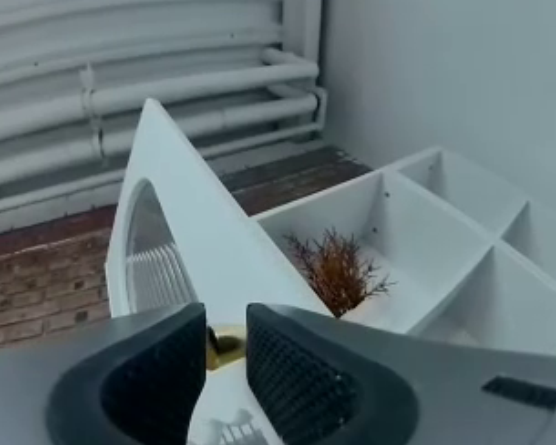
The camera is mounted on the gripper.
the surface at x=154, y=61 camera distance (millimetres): 1072
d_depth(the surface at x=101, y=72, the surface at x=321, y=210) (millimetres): 304
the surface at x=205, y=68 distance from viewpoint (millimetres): 1238
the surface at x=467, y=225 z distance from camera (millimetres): 575
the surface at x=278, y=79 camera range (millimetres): 1044
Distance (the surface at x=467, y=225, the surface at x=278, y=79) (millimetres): 863
